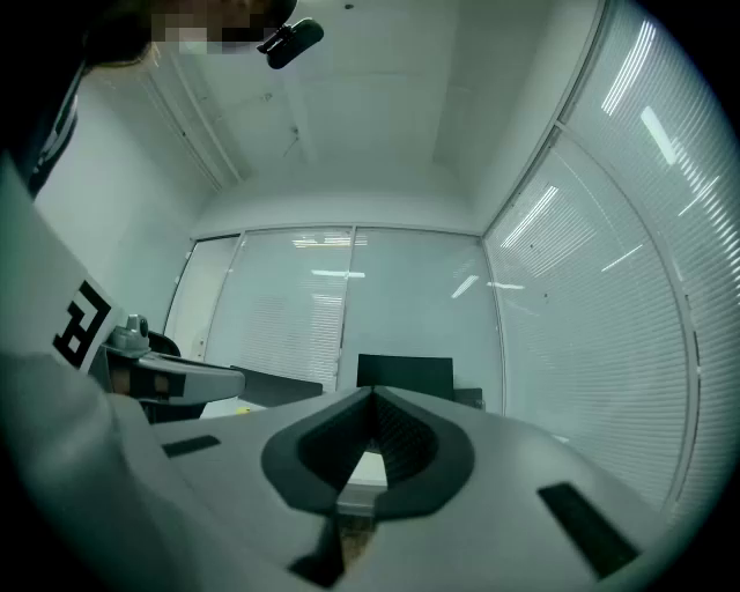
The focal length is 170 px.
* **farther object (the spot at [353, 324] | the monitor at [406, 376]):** the spot at [353, 324]
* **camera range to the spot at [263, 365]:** 1186 millimetres
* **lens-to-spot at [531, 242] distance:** 930 millimetres
